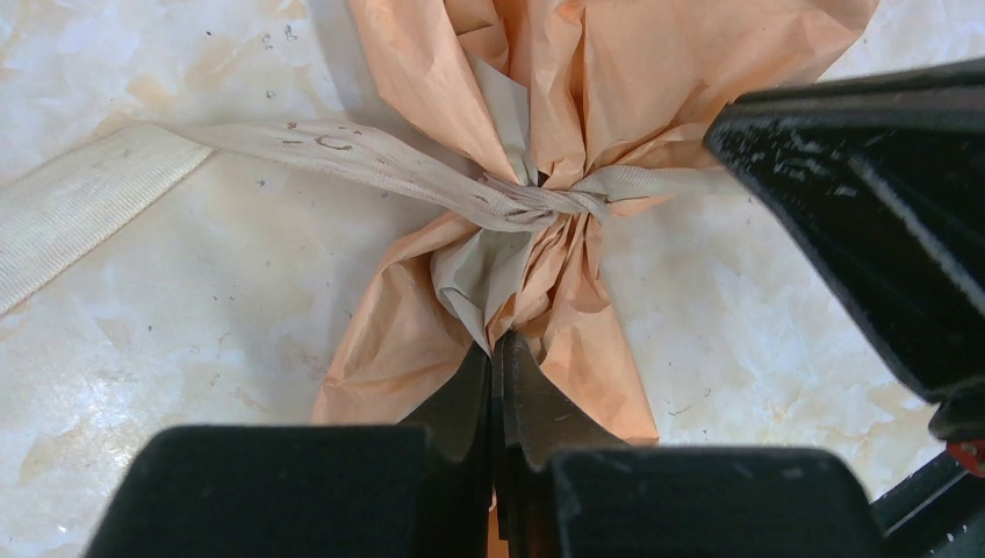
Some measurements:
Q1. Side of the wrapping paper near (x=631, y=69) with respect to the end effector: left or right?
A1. Right

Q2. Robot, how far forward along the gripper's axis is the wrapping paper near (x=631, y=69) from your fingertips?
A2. About 41 mm

